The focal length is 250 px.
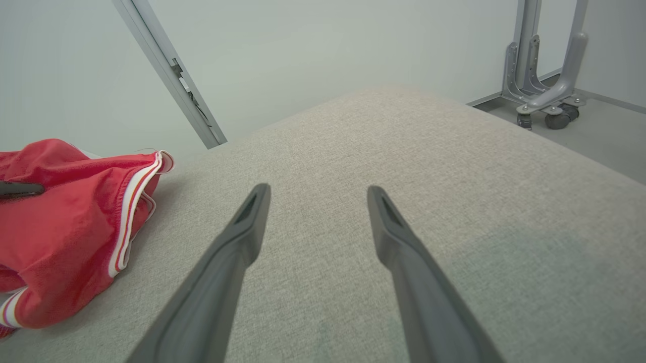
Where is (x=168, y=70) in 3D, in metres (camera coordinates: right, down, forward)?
(-0.383, -0.271, 0.606)

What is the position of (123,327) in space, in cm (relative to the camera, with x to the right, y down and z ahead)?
(-15.9, 12.0, 19.1)

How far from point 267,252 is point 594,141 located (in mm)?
884

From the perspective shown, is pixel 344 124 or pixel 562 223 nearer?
pixel 562 223

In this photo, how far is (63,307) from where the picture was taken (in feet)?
0.656

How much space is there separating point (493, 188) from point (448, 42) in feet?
2.292

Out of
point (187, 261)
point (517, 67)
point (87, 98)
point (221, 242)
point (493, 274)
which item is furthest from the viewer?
point (517, 67)

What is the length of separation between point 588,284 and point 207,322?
20.8cm

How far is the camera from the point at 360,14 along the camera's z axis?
634 mm

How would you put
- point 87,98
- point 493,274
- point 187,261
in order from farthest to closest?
point 87,98, point 187,261, point 493,274

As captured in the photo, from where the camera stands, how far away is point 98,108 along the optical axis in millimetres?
602

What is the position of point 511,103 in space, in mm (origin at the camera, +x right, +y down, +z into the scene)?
(642, -256, 817)

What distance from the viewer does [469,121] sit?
0.293 metres

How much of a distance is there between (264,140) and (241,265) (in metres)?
0.335

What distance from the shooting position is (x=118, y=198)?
0.826 ft

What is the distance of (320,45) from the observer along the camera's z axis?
2.139 feet

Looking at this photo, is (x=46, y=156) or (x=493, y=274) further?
(x=46, y=156)

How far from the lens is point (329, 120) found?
1.266 ft

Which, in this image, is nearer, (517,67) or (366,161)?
(366,161)

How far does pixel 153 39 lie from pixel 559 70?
47.97 inches

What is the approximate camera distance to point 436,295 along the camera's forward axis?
6.2 centimetres

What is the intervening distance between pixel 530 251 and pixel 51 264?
364 mm

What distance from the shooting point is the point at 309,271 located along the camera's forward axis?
0.619 ft
